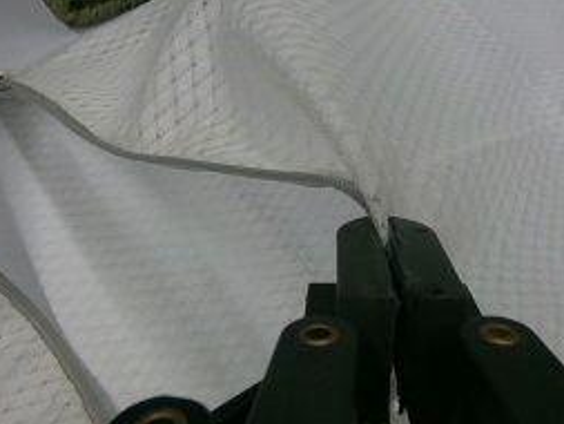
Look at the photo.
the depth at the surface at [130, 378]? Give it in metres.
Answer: around 0.172 metres
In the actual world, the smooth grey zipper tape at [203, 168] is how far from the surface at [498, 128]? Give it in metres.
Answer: around 0.136 metres
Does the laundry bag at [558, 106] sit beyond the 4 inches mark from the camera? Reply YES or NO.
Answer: YES
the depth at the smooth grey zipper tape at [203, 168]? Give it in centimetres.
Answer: around 20.4 centimetres
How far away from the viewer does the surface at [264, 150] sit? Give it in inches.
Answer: around 7.7 inches
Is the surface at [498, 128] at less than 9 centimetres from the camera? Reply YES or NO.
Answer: NO
